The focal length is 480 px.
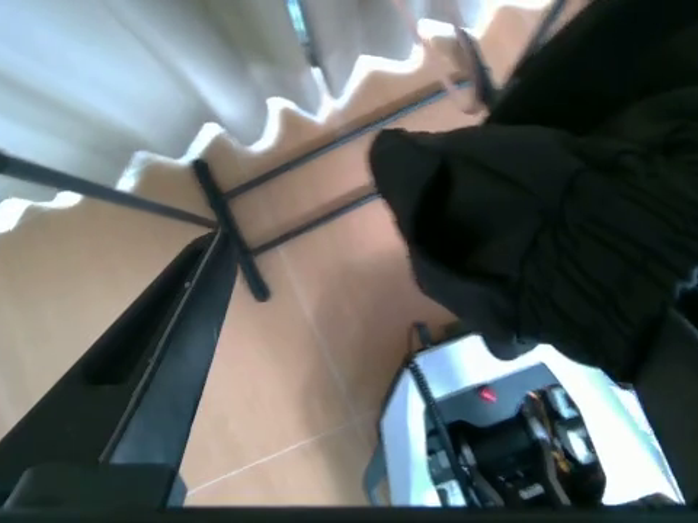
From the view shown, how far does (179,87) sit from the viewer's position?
0.954 m

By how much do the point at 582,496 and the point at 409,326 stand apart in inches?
20.60

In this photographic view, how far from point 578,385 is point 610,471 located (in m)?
0.181

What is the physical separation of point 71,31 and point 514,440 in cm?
105.3

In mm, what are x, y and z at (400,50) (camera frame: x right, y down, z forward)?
(126, -513, 1145)

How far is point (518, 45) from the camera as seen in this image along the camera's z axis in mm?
1208

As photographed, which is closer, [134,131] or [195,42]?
[195,42]

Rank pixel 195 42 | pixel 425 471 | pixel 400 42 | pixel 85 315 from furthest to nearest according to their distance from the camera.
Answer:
pixel 85 315 > pixel 400 42 > pixel 425 471 > pixel 195 42

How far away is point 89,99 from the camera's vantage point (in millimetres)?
834

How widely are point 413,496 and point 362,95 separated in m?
0.953

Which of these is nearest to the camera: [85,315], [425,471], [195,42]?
[195,42]

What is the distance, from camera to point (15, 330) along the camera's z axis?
131.0cm

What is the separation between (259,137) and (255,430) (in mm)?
746

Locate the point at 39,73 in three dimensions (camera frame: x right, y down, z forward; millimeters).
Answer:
(-454, -278, 726)

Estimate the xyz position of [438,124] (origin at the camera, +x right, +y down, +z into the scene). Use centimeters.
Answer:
(23.0, -35.4, 121.3)

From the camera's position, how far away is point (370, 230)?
122.6 centimetres

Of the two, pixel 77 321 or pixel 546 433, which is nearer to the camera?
pixel 546 433

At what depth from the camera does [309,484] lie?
3.944 ft

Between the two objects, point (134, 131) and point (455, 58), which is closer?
point (134, 131)

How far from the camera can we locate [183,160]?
1.256 metres

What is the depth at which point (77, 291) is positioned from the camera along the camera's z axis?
1.299m

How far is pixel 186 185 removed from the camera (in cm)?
127.0

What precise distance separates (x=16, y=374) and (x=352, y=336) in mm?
892
